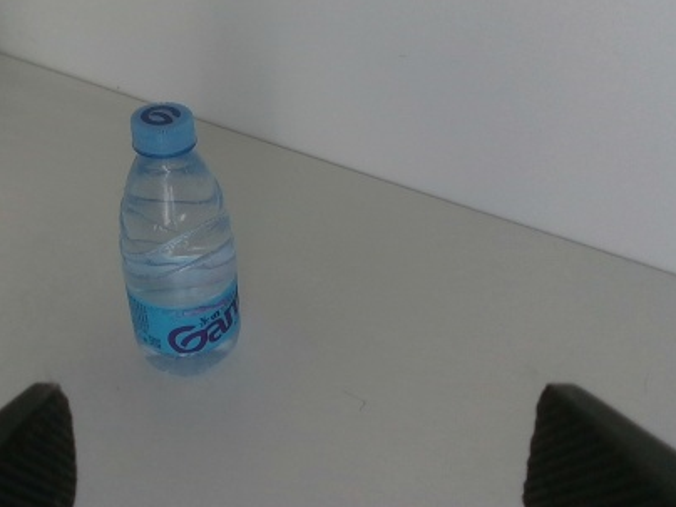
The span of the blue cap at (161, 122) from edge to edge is 2.9 centimeters.
